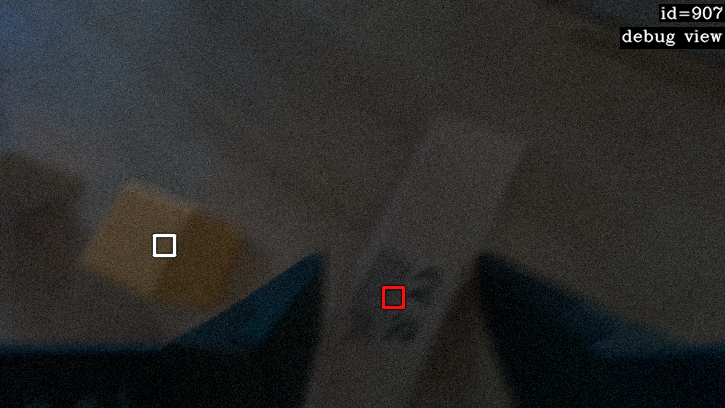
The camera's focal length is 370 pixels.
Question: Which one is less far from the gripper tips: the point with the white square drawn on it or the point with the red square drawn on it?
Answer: The point with the red square drawn on it

